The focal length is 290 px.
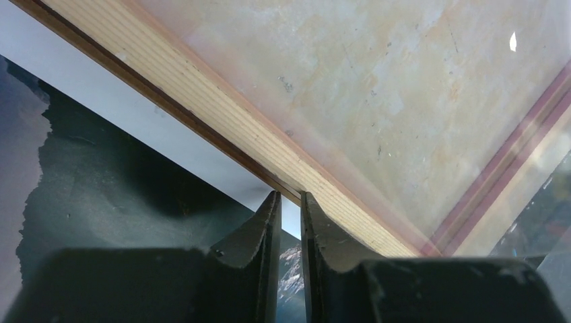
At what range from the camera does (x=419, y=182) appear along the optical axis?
0.220 meters

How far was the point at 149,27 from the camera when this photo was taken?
104 mm

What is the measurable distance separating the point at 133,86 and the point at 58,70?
23mm

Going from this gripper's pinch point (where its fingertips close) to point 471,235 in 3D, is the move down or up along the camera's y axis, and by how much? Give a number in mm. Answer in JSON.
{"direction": "down", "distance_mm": 53}

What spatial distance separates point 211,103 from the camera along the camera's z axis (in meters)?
0.123

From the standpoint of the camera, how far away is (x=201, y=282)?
3.2 cm

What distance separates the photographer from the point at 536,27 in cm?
22.4

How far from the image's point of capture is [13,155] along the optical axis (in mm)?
106

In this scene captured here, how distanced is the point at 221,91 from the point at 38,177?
0.257 ft

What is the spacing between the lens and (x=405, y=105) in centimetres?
18.9

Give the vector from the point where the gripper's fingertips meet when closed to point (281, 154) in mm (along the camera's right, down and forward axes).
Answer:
(-5, -23, 2)

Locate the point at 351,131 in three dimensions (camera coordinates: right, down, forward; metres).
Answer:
(0.037, -0.018, 0.176)

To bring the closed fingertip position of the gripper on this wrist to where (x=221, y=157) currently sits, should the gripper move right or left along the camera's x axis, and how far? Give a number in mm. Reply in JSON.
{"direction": "left", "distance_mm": 33}

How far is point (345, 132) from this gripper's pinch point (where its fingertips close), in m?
0.055

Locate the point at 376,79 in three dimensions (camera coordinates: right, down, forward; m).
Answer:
(0.050, -0.049, 0.171)

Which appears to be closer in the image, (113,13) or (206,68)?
(113,13)

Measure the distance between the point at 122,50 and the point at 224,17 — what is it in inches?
1.75

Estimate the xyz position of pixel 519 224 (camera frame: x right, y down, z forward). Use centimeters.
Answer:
(25.7, 7.0, 32.2)

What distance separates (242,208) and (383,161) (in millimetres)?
100

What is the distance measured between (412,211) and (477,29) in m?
0.137

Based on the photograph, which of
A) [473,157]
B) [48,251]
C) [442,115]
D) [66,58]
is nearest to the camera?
[66,58]

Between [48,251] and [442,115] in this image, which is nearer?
[48,251]

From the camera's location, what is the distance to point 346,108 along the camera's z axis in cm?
16.9

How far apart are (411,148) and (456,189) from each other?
0.249ft

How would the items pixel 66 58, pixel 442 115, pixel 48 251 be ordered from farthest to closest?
1. pixel 442 115
2. pixel 48 251
3. pixel 66 58

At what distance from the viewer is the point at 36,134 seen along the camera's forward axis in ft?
0.346

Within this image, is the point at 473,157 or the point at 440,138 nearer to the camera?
the point at 440,138
